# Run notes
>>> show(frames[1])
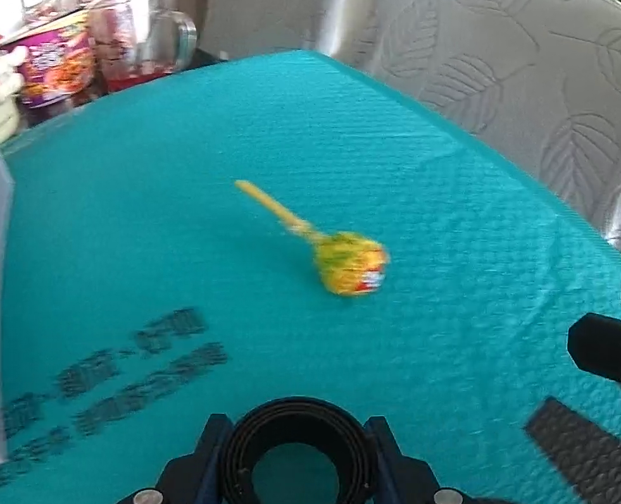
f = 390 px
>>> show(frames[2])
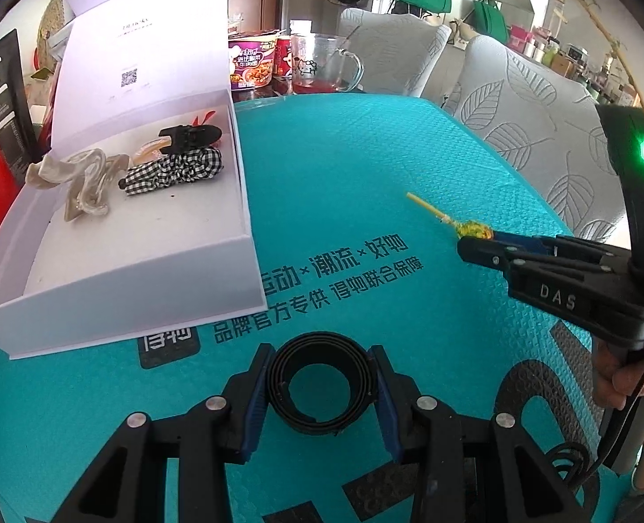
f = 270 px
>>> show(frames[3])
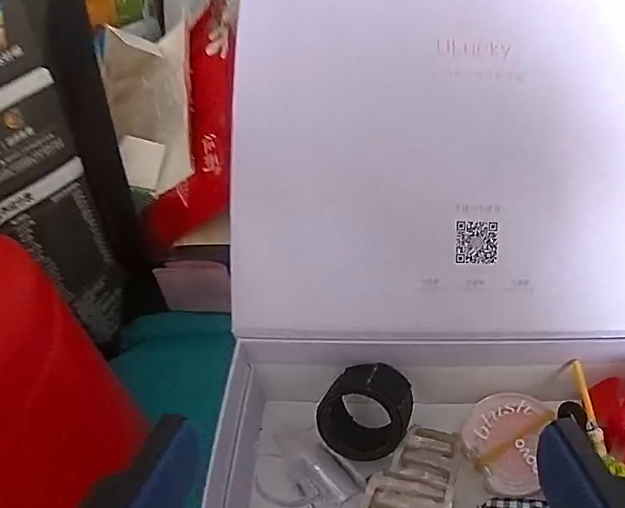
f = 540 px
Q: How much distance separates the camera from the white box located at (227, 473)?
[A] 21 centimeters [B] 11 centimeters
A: A
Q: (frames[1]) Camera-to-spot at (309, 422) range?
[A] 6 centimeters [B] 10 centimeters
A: B
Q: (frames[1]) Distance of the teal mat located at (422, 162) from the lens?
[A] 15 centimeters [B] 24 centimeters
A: B
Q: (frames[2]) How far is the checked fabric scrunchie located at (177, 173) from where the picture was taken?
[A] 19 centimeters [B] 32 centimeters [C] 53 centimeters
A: A
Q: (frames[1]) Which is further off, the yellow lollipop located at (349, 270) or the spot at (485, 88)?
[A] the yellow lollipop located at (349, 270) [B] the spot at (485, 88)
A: B
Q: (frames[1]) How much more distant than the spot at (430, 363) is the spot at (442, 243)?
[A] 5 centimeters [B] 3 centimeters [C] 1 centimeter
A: A
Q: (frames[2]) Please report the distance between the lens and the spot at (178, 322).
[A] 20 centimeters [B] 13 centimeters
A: B
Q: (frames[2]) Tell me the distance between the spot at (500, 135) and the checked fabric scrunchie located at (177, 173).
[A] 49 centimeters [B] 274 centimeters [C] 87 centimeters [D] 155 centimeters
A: A
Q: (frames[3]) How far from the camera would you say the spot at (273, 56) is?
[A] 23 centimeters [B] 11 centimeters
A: A
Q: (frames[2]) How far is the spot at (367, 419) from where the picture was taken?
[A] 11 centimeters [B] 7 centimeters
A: A
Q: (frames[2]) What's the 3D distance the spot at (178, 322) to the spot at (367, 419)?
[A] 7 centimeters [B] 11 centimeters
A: B
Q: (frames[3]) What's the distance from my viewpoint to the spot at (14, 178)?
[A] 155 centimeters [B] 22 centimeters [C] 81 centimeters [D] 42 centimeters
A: B
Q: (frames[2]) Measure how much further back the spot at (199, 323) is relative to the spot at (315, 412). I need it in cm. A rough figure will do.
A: 2 centimeters
